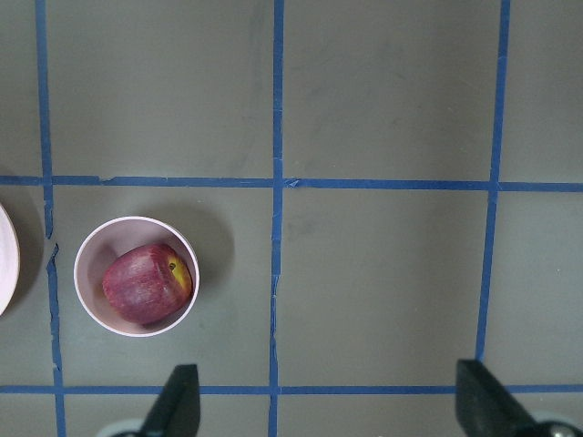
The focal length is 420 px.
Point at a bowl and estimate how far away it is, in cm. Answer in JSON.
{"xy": [122, 234], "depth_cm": 44.1}
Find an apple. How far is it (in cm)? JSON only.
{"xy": [147, 284], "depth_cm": 38.9}
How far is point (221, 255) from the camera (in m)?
0.464
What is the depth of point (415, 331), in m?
0.484
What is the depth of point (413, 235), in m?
0.467
